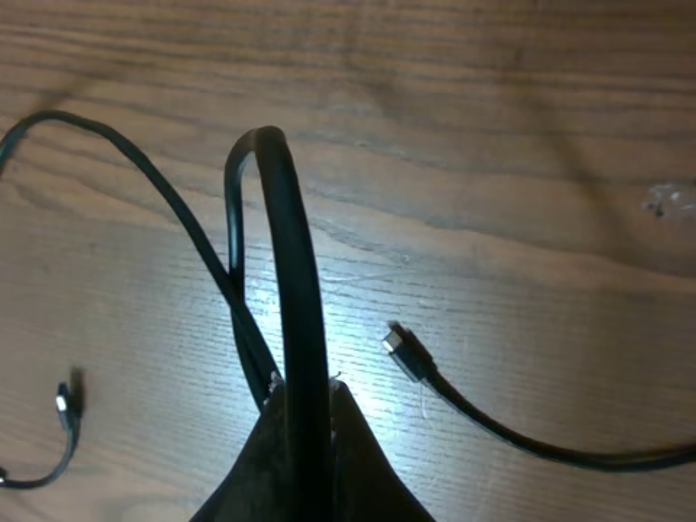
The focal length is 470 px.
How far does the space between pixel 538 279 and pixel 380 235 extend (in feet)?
0.238

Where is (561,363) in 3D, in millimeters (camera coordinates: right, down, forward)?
(99, 48, 229)

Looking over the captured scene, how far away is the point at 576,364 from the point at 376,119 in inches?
5.73

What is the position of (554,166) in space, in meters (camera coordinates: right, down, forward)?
(0.084, -0.039, 0.202)

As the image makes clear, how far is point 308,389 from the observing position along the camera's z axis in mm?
72

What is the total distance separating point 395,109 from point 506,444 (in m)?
0.175

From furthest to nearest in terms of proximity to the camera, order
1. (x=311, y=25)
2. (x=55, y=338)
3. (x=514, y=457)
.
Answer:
(x=55, y=338)
(x=514, y=457)
(x=311, y=25)

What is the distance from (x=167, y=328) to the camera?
259 millimetres

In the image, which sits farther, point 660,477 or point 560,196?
point 660,477

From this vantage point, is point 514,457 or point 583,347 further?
point 514,457

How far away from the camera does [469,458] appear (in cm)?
25.4

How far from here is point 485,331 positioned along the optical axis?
23.0cm

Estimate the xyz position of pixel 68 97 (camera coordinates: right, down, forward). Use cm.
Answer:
(-14.1, -8.3, 22.4)

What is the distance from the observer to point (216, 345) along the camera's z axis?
0.258m

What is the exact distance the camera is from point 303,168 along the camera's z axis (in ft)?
0.715

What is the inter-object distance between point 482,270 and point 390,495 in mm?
173

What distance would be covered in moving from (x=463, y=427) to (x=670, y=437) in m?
0.092

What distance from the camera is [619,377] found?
227 mm

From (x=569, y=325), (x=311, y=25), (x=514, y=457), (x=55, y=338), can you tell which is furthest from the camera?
(x=55, y=338)

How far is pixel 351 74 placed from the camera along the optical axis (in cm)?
20.2

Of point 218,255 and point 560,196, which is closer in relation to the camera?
point 560,196

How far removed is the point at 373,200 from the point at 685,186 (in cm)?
12.3

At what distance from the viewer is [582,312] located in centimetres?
22.0
